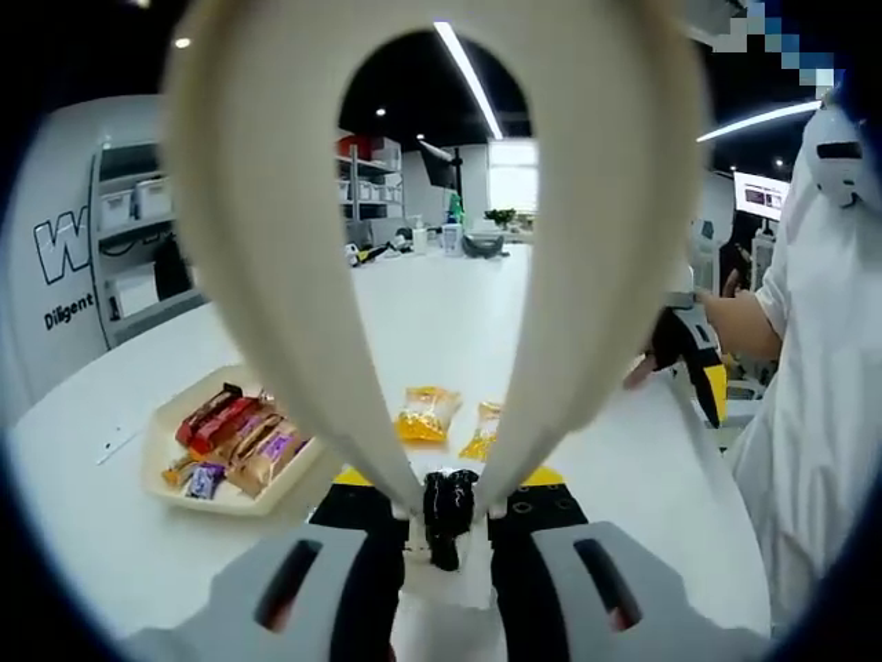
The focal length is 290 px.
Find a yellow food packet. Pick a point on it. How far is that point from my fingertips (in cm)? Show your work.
Where the fingertips would meet: pixel (441, 441), depth ≈ 12.4 cm
Yellow food packet: pixel (423, 419), depth ≈ 21.4 cm
Ahead = object depth - fingertip depth = 21.4 - 12.4 = 9.0 cm
Right of the fingertips ≈ -1.5 cm
Down from the fingertips ≈ 1.9 cm
Distance = √(ahead² + right² + down²) = √(9.0² + (-1.5)² + 1.9²) = 9.3 cm
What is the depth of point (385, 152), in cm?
391.7
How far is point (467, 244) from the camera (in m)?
1.124
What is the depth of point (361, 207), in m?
3.453
